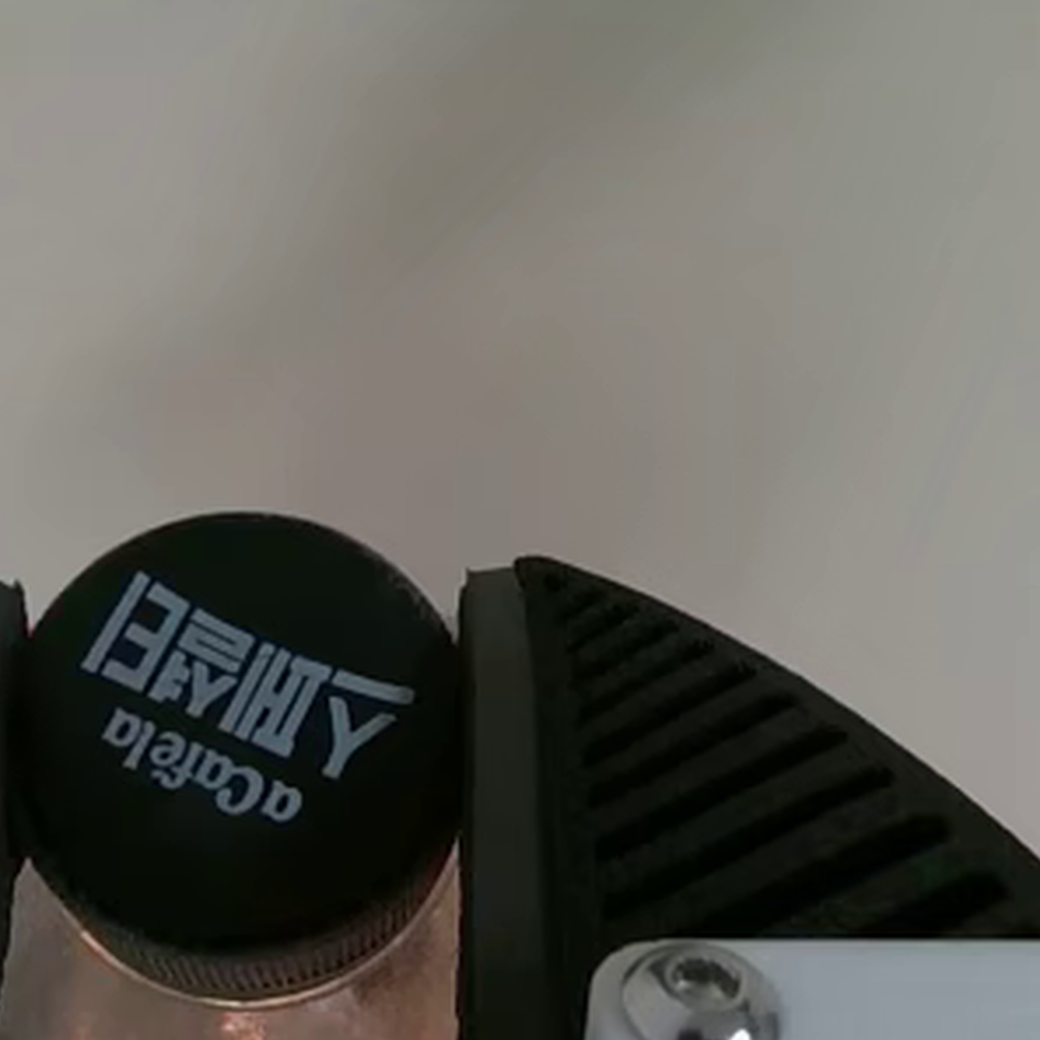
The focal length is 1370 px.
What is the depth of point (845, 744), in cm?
9.7
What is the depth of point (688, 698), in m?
0.105
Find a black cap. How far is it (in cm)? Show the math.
Position in the image: (239, 737)
Opposite edges: (236, 516), (236, 996)
Span in the image = 996 - 516 = 480 px
Real span ≈ 4.1 cm
Distance from the camera = focal length × real span / span in the image = 1370 × 4.1 / 480 = 11.7 cm
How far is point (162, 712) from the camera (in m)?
0.115
